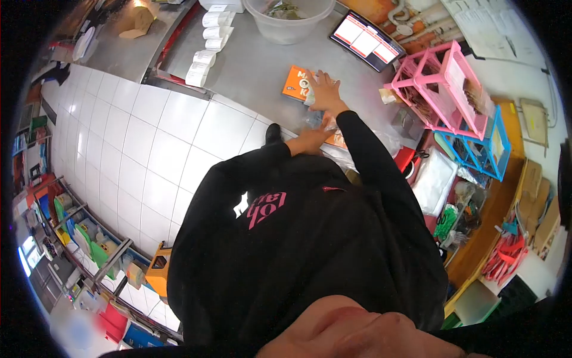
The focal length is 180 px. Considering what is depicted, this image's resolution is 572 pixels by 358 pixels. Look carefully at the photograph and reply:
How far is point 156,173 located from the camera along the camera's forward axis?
1369 mm

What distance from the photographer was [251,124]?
1.360 m

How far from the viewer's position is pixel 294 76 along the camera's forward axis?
52.7cm

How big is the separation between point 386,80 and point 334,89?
33.2 centimetres

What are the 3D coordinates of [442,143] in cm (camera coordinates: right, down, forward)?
(71.4, -19.4, 64.2)

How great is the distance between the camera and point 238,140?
54.70 inches

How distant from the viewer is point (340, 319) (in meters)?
0.095

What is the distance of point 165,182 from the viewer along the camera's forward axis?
1396mm

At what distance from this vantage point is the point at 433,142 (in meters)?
0.664

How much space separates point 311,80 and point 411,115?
49.3 cm

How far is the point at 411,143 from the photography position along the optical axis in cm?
66.6

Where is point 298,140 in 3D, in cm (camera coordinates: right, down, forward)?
(1.5, -11.4, 47.0)

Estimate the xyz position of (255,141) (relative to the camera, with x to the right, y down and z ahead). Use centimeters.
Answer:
(-29.5, -33.8, 139.9)

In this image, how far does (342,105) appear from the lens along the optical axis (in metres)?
0.470
